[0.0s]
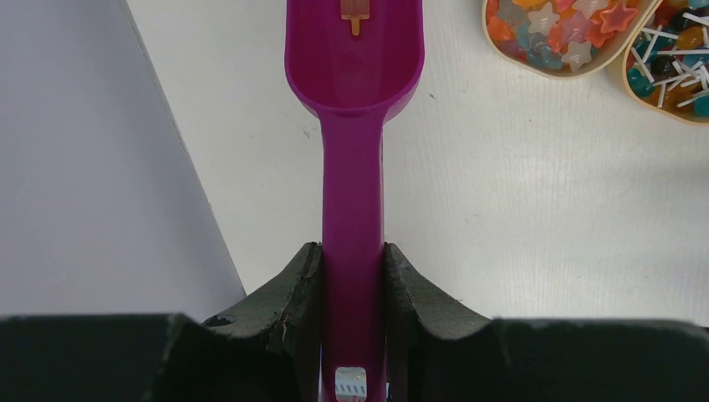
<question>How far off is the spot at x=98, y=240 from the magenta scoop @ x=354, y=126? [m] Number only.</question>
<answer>0.385</answer>
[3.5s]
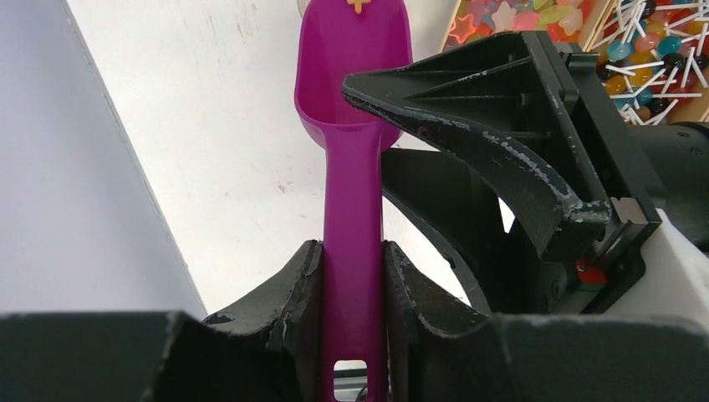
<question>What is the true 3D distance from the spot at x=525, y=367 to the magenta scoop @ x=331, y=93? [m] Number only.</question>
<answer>0.175</answer>
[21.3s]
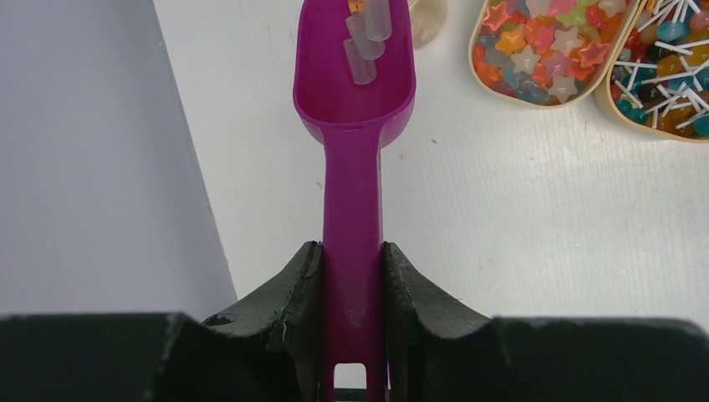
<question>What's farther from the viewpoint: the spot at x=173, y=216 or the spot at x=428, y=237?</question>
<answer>spot at x=173, y=216</answer>
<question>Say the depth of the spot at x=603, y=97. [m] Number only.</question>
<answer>0.274</answer>
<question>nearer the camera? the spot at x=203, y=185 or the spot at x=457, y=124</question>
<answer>spot at x=457, y=124</answer>
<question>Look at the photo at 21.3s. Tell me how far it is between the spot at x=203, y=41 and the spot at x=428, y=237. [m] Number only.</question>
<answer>0.349</answer>
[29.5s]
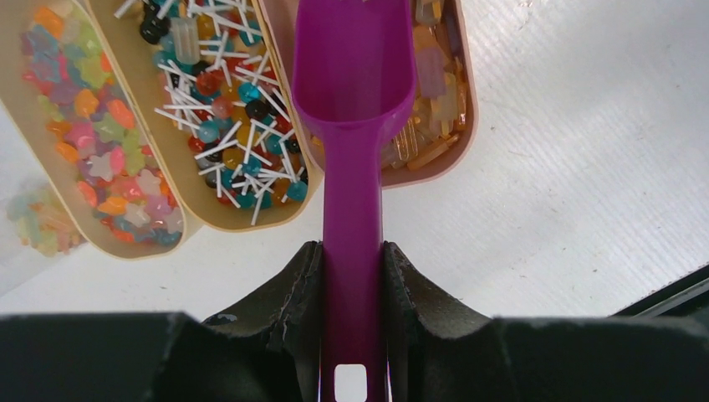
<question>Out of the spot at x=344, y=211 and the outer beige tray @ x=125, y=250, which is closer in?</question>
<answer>spot at x=344, y=211</answer>
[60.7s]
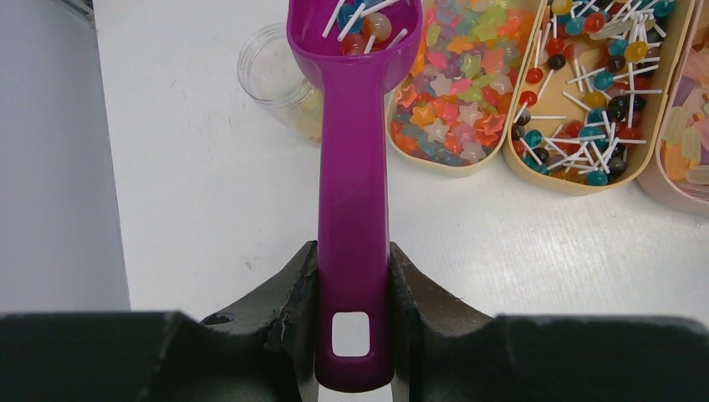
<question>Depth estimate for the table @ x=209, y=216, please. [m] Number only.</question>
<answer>0.405</answer>
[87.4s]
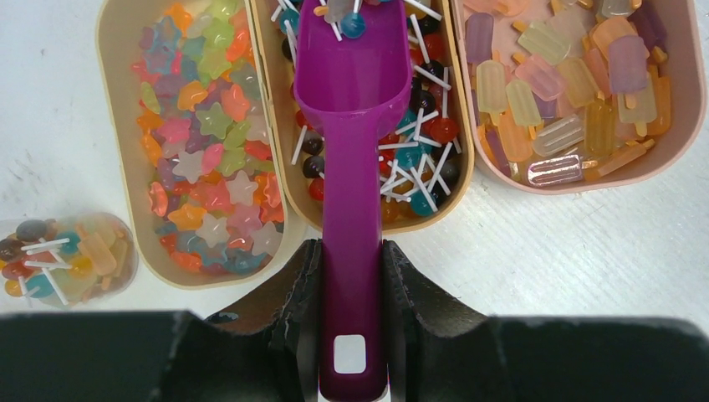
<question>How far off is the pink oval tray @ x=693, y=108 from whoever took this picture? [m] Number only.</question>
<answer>0.163</answer>
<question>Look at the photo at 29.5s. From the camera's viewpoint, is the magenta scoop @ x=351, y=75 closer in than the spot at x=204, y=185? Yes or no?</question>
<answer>Yes</answer>
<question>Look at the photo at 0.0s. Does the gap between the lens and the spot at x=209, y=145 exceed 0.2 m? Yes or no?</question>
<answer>Yes</answer>
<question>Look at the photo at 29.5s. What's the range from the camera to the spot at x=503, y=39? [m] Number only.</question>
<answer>0.215</answer>
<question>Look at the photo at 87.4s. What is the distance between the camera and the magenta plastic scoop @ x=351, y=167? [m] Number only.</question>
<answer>0.146</answer>
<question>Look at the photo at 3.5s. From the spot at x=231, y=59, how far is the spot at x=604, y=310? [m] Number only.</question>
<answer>0.367</answer>
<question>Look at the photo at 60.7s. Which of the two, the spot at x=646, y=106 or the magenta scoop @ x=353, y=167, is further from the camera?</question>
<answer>spot at x=646, y=106</answer>
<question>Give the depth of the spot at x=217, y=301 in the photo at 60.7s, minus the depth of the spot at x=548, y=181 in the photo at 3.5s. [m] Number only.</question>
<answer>0.296</answer>
